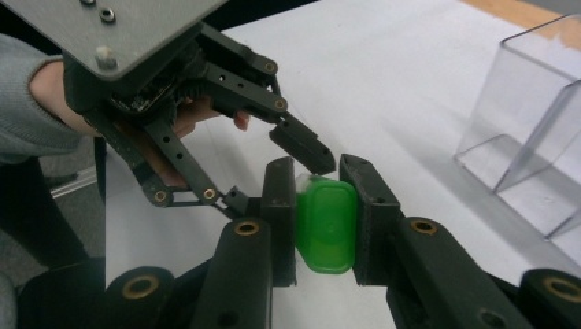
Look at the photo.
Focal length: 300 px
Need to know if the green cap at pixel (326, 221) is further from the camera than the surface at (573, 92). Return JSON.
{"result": false}
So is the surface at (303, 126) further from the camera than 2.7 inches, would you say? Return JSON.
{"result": true}
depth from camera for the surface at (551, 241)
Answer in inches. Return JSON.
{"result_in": 7.6}
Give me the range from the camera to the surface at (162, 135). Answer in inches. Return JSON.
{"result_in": 5.6}
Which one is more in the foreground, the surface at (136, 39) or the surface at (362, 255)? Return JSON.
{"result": "surface at (362, 255)"}
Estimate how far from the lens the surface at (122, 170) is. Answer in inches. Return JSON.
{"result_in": 11.2}
